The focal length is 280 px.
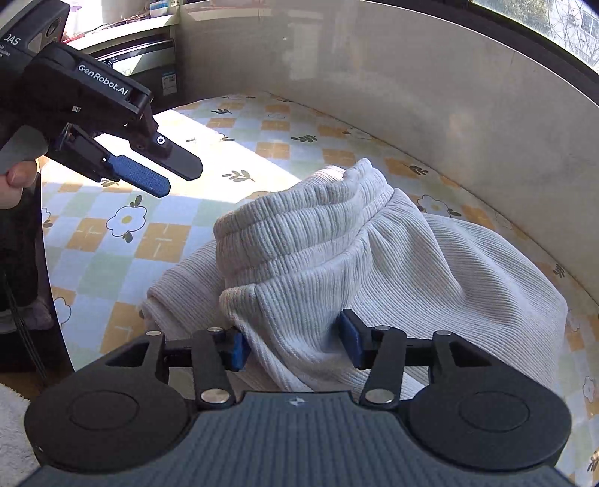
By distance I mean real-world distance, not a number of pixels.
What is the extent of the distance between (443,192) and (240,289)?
385 mm

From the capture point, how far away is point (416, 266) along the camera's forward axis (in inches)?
6.09

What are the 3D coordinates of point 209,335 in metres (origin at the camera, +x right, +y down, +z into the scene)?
(-0.031, 0.030, 0.090)

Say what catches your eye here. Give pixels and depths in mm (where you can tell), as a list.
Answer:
- cream ribbed pants [374,254]
- flowered tablecloth [157,239]: 260 mm
- thick waistband [299,221]: 120 mm
- washing machine [142,63]: 729 mm

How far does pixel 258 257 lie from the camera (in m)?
0.116

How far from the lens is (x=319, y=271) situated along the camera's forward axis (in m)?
0.119

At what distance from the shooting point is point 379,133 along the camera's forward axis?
49.1cm

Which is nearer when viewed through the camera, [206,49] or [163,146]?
[163,146]

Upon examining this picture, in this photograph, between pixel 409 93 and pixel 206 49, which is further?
pixel 206 49

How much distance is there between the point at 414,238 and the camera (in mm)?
158

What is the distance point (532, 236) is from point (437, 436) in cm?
48.0

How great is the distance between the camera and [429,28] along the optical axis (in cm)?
30.3

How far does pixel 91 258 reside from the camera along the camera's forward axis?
23.0 cm

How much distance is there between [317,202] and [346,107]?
47.8 centimetres

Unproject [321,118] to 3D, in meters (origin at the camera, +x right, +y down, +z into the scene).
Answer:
(0.047, -0.264, 0.526)

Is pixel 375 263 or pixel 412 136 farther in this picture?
pixel 412 136

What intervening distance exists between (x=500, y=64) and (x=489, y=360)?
42.9cm

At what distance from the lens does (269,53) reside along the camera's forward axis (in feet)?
1.876
